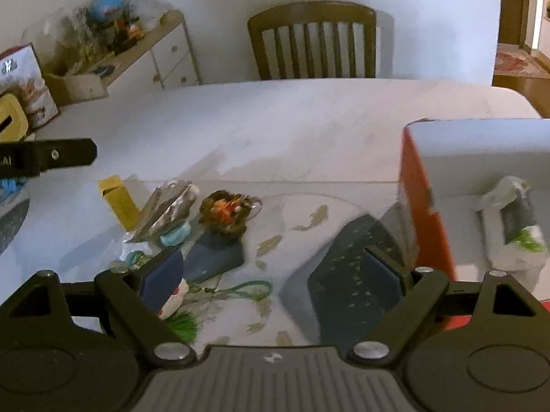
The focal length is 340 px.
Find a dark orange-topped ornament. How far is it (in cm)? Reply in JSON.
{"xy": [226, 212], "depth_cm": 41.0}
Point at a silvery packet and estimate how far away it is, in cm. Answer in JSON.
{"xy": [164, 206], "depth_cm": 35.5}
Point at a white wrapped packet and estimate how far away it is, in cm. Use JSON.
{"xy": [511, 225], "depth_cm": 29.0}
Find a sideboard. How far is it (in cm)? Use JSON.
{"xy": [130, 59], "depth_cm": 96.2}
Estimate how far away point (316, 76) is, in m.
1.262
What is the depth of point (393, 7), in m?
1.117
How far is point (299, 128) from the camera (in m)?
0.542
